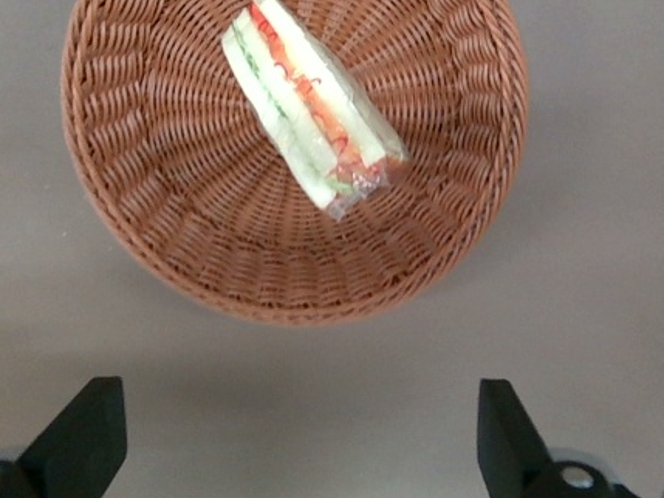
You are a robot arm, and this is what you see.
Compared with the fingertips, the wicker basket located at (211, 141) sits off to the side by 85 mm left.
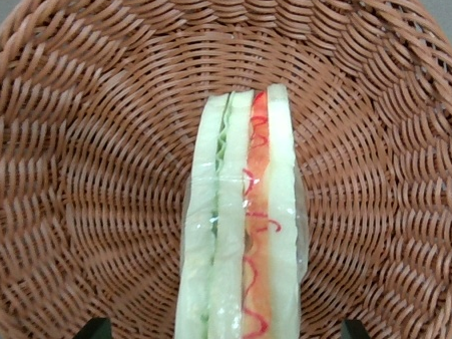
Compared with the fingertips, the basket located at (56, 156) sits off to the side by 116 mm left.
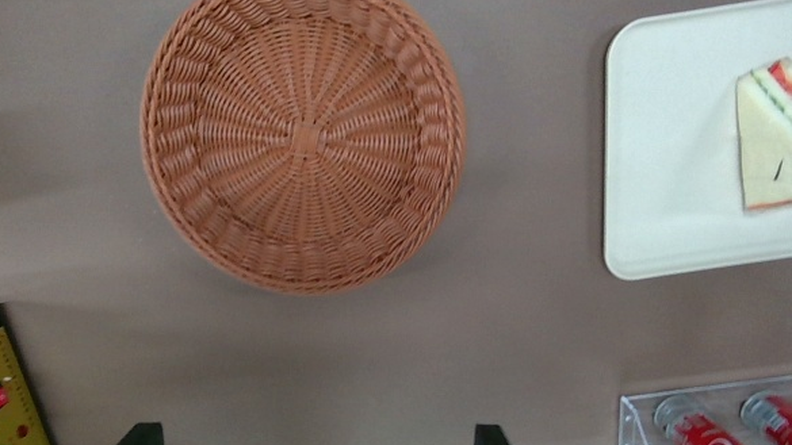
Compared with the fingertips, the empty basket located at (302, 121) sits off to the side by 44 mm left.
